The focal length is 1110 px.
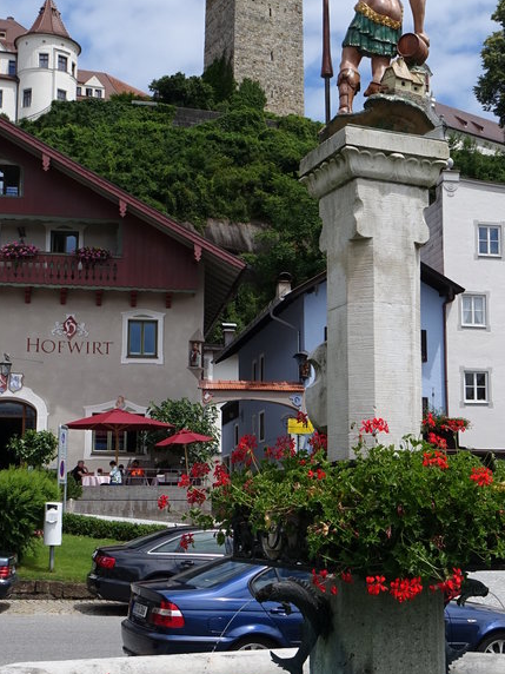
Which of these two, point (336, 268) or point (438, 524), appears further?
point (336, 268)

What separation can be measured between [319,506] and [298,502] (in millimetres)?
107

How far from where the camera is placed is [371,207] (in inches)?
261

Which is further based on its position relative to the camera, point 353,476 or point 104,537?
point 104,537

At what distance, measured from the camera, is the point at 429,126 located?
7048mm

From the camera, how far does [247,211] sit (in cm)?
7405

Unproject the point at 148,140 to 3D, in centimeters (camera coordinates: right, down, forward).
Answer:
(-745, -1413, 8049)

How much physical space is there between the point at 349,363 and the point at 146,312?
1238 inches

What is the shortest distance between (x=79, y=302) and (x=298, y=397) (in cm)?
842

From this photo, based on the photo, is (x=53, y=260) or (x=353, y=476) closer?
(x=353, y=476)

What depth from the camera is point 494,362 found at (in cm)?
4458

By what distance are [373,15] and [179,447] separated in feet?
92.5

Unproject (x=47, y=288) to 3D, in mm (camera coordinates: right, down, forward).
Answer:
(-6815, -1623, 37206)

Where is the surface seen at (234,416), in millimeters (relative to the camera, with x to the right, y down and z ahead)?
(-763, 3487, 48526)

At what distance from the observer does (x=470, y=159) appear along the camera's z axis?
6862cm

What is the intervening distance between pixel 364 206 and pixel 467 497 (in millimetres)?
2031

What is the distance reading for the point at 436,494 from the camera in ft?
17.6

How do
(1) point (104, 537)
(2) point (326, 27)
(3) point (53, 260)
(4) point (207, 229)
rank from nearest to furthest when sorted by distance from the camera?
(2) point (326, 27)
(1) point (104, 537)
(3) point (53, 260)
(4) point (207, 229)

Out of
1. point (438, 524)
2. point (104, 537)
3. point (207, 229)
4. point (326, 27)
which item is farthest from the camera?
point (207, 229)

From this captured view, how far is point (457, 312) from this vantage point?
147 feet

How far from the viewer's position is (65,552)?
79.7 feet

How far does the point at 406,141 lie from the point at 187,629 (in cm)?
602

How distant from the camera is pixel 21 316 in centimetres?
3750
